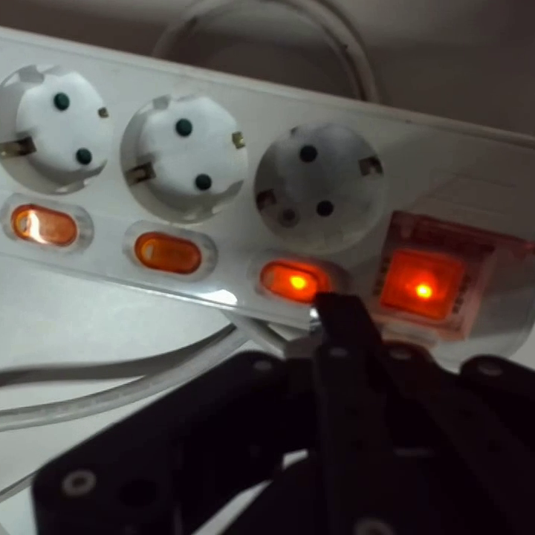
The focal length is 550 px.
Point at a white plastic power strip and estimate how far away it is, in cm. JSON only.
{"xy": [478, 177], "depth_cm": 16.0}
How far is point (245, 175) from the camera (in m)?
0.179
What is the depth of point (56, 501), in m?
0.080
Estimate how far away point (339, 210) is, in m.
0.183
